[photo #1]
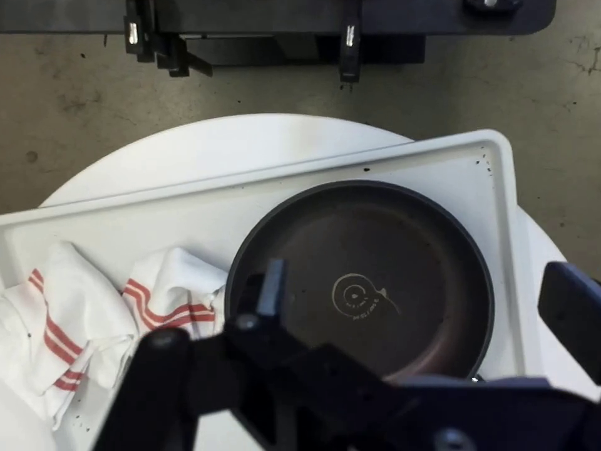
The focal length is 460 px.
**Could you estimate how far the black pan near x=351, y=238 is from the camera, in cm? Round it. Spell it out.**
Fifty-seven centimetres.

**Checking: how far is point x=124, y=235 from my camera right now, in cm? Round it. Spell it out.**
Sixty centimetres.

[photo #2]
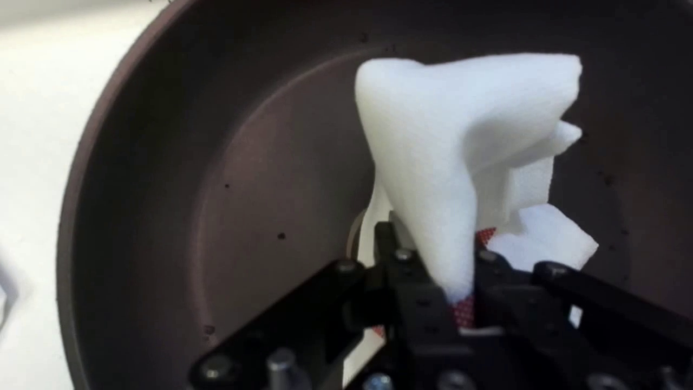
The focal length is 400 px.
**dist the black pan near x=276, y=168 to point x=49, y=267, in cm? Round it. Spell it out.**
Sixteen centimetres.

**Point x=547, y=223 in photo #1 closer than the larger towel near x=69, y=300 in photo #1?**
No.

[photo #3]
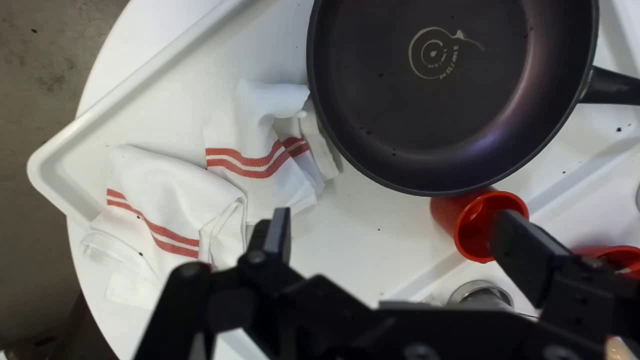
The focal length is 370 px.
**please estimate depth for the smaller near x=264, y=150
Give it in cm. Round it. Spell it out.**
Thirty-eight centimetres.

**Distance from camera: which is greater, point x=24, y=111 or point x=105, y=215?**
Point x=24, y=111.

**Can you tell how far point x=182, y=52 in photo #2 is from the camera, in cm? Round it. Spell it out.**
Nineteen centimetres.

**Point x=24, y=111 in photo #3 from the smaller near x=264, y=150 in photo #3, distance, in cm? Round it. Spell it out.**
One hundred seventeen centimetres.

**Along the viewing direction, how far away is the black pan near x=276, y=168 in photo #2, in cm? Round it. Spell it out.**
Twenty-two centimetres.

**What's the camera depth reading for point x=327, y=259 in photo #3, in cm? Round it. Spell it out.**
Forty-nine centimetres.

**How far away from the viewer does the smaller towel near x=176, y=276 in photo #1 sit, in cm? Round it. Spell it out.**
Fifty-two centimetres.

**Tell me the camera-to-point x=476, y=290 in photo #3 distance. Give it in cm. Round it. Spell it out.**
Fifty centimetres.

